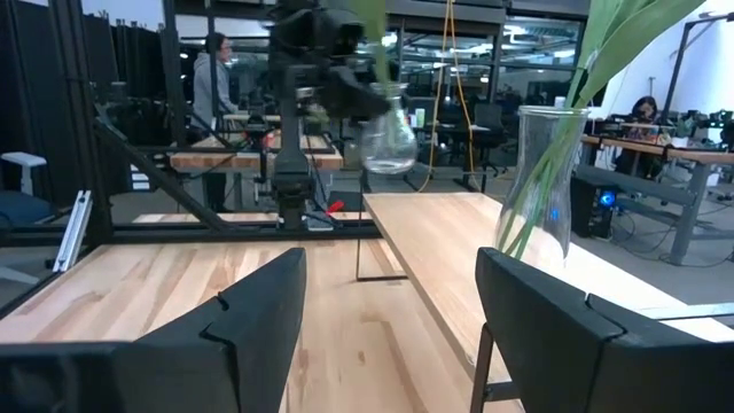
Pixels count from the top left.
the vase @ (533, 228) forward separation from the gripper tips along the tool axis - 5.7 in
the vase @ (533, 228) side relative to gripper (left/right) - right
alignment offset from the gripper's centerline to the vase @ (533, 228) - 4.3 in right / 2.1 in down
